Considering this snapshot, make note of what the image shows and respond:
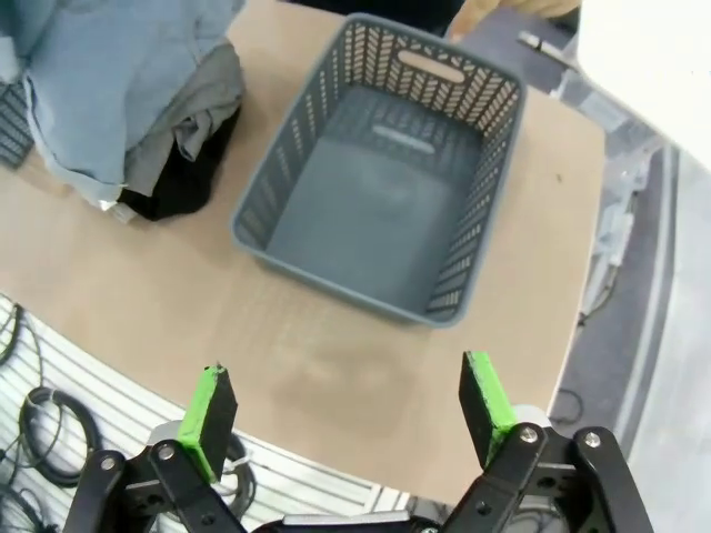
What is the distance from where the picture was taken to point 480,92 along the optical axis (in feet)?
1.445

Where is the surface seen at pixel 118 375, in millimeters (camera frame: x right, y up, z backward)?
(-384, -156, -563)

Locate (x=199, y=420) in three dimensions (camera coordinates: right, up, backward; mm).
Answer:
(-45, -40, -105)

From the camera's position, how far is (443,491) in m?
0.426

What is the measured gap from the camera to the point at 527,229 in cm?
49.2

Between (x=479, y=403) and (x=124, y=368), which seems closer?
(x=479, y=403)

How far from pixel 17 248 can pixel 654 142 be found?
1.236 metres

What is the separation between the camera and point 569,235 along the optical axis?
49.4 cm

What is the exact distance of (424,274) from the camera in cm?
46.8

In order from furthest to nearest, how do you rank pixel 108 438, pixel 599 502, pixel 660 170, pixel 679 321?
pixel 660 170
pixel 679 321
pixel 108 438
pixel 599 502

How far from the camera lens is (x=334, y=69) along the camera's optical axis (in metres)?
0.431

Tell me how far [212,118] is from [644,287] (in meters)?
1.727

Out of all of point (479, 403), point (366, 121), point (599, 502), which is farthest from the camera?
point (366, 121)

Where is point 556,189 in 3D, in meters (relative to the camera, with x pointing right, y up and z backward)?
(0.277, 0.124, -0.506)

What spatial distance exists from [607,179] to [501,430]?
1.091 m

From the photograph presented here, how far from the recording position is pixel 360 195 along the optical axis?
48.1cm

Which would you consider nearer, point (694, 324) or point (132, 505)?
point (132, 505)

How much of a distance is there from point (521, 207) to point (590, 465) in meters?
0.470

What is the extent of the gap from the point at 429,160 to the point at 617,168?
70.3 centimetres

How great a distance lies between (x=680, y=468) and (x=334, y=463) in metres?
1.301

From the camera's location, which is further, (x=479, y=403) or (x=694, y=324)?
(x=694, y=324)

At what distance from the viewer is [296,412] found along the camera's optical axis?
0.436m

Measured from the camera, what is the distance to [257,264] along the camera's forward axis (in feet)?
1.521
